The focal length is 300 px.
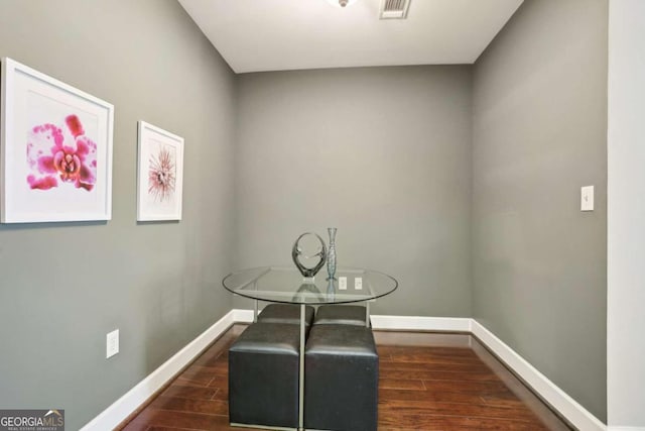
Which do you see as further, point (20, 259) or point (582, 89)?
point (582, 89)

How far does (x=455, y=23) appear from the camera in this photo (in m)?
2.31

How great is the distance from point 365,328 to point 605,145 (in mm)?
1545

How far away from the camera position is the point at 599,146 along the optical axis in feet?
4.84

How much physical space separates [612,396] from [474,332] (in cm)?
148

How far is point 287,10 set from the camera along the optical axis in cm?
215

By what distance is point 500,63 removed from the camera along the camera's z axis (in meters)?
2.42

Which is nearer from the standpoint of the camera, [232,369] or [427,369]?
[232,369]

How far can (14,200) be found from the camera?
1096 millimetres

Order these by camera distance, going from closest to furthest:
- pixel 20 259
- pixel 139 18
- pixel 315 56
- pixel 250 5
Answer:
pixel 20 259
pixel 139 18
pixel 250 5
pixel 315 56

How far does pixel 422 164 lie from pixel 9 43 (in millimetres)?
2853

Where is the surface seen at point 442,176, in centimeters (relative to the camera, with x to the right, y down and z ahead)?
(119, -39, 299)

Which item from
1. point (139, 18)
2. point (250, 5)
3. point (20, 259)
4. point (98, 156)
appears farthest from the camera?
point (250, 5)

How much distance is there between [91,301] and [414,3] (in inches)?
104

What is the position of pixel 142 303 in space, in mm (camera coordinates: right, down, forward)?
(-1061, 517, 1790)

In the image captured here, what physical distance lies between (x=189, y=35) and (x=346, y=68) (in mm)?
1455

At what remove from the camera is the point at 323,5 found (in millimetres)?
2113

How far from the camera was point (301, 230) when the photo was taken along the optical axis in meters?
3.11

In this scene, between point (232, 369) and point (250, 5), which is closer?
point (232, 369)

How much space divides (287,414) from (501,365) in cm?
170

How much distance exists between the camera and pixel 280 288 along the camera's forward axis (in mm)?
1839

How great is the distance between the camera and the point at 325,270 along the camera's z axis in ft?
7.63

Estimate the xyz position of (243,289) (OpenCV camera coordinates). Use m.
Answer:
(-0.47, 0.44, 1.82)
